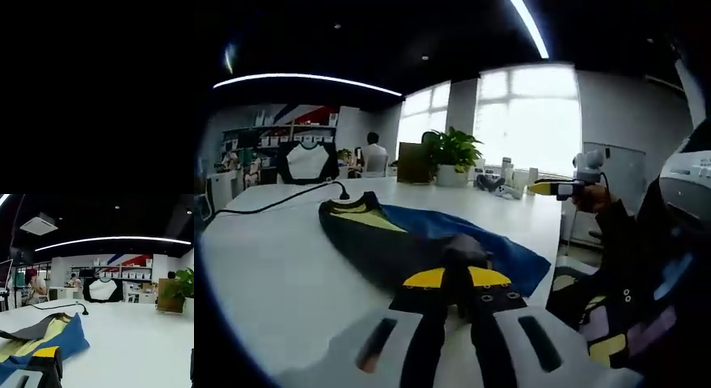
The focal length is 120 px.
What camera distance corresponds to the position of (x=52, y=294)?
12.419 feet

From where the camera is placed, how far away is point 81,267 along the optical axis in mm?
6047

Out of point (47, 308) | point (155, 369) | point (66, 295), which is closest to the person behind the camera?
point (155, 369)

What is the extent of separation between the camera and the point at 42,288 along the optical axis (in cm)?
229.1

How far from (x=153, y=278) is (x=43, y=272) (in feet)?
20.005

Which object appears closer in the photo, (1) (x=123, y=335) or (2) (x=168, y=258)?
(1) (x=123, y=335)

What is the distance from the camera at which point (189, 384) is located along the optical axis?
107 mm

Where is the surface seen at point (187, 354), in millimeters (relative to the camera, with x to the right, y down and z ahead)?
(231, 174, 204)

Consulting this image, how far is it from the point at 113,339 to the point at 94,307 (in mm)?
530

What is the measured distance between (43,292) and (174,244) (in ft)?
15.987

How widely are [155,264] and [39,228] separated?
16.032 ft

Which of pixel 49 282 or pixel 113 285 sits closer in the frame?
pixel 113 285

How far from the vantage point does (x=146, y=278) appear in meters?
4.786

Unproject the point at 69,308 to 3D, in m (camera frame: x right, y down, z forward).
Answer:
(-0.207, 0.122, 0.828)

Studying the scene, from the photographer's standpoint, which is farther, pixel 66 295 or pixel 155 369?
pixel 66 295

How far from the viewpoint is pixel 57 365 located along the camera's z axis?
0.268 feet

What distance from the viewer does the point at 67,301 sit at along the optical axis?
116.4 centimetres

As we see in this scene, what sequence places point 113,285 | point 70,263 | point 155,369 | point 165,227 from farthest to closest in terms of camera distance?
1. point 70,263
2. point 165,227
3. point 113,285
4. point 155,369

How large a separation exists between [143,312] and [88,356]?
0.570 metres

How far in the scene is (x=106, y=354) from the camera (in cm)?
27.2

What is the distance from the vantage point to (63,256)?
20.439ft

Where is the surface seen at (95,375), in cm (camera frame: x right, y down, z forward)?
(-1.5, 16.8, 19.0)

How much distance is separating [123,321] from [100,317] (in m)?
0.140
